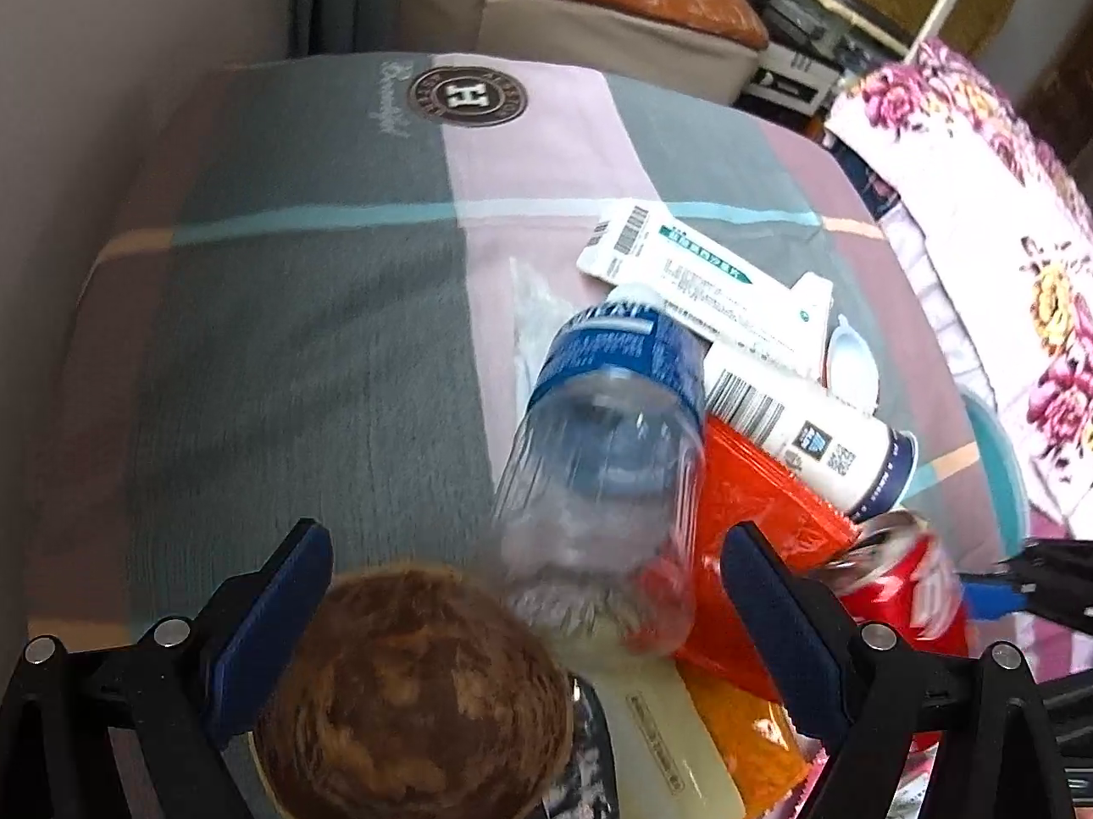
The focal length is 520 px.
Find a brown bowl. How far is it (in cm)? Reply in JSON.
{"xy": [412, 729], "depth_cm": 15.6}
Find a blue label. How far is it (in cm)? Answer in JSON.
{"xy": [610, 336], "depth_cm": 17.6}
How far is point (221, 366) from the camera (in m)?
0.20
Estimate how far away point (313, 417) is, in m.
0.20
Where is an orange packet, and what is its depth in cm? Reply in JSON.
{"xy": [746, 485], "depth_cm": 19.3}
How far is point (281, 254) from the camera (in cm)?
23.2
